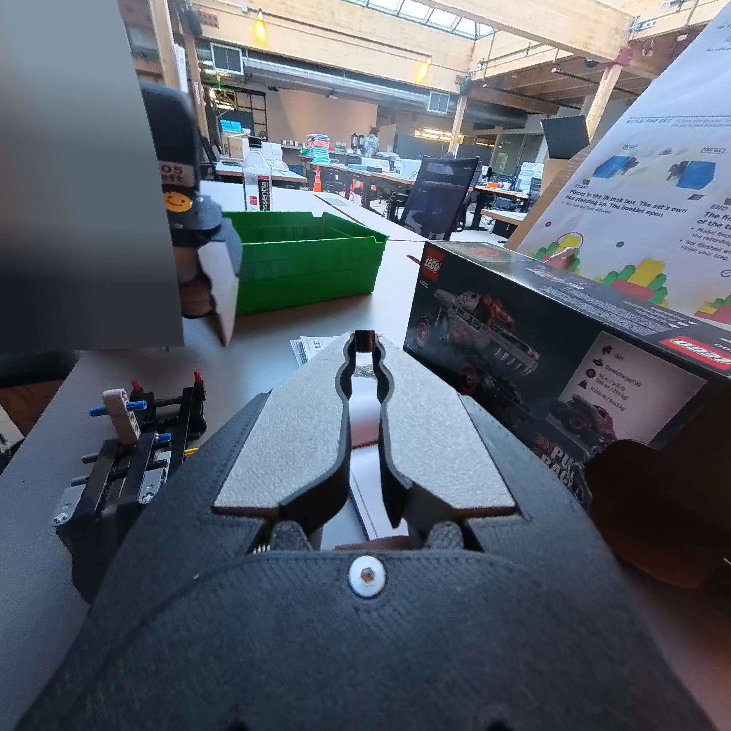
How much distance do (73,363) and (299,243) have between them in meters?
0.367

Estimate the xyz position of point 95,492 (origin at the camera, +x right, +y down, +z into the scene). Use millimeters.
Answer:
(-129, 60, 146)

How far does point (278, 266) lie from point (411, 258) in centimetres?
48.0

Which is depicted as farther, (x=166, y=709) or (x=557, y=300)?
(x=557, y=300)

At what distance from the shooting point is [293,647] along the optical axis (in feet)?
0.139

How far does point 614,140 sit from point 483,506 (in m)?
0.477

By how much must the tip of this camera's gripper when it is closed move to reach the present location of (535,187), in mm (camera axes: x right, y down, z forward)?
(2301, -2400, 3998)

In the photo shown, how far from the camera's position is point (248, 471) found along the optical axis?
0.072 metres

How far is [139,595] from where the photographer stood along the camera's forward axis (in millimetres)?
51

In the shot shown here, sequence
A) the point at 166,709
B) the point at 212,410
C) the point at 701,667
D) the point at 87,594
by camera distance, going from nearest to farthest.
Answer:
the point at 166,709 < the point at 87,594 < the point at 701,667 < the point at 212,410

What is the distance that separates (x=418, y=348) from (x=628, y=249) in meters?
0.232

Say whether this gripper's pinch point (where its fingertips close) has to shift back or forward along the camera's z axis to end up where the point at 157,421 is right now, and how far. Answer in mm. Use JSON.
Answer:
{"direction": "forward", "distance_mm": 87}

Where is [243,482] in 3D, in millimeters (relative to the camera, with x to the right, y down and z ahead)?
(-27, 26, 69)

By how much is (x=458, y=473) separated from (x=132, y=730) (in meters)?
0.063

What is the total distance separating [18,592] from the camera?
162mm

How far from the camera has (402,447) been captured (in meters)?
0.078

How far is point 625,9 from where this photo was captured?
4.616 meters

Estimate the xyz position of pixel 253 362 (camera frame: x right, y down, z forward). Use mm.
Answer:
(-130, -3, 354)

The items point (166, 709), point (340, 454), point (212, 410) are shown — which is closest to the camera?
point (166, 709)

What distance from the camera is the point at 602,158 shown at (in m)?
0.351

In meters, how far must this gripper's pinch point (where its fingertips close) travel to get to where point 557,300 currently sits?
0.153

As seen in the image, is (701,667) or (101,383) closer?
(701,667)

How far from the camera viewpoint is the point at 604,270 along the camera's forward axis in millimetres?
320

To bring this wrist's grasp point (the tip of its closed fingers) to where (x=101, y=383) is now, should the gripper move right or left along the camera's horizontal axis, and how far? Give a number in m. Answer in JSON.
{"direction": "left", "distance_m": 0.257}

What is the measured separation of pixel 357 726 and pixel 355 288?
53.3cm

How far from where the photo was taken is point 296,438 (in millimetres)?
80
